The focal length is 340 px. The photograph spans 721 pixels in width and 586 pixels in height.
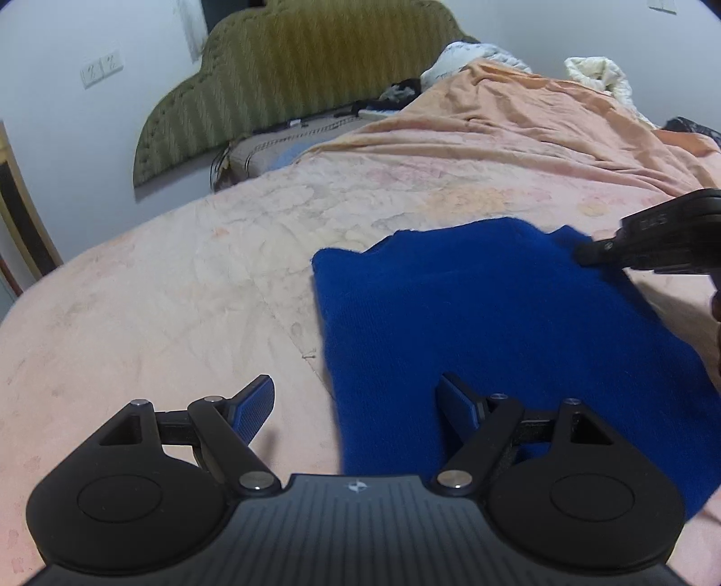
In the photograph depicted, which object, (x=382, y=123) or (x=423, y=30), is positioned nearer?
(x=382, y=123)

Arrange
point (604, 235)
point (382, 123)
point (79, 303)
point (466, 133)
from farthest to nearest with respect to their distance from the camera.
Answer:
point (382, 123), point (466, 133), point (79, 303), point (604, 235)

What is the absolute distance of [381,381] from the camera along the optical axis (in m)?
0.171

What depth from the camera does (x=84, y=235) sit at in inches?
40.63

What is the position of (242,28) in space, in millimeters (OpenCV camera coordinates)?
(-446, -1074, 955)

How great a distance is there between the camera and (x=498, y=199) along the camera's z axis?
350 mm

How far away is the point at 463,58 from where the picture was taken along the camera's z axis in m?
0.629

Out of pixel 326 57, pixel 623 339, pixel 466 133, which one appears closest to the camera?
pixel 623 339

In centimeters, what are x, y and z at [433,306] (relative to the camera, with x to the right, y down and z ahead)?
(4.7, 0.4, 20.1)

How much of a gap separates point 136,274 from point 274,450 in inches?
13.46

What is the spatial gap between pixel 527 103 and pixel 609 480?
717mm

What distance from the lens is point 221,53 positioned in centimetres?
97.9

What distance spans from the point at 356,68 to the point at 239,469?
1.645m

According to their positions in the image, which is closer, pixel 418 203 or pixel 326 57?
pixel 418 203

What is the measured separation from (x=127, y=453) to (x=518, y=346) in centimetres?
18.2

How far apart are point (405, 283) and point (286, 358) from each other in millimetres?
97

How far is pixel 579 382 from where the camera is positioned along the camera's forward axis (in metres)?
0.147

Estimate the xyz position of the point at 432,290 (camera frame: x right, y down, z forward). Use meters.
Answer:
(0.049, -0.006, 0.211)

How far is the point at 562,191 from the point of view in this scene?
341 mm

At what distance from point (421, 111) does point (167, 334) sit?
664 millimetres

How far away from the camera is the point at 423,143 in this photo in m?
0.499

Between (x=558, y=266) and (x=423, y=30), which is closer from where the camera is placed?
(x=558, y=266)

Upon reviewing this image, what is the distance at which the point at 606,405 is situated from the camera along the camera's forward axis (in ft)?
0.438
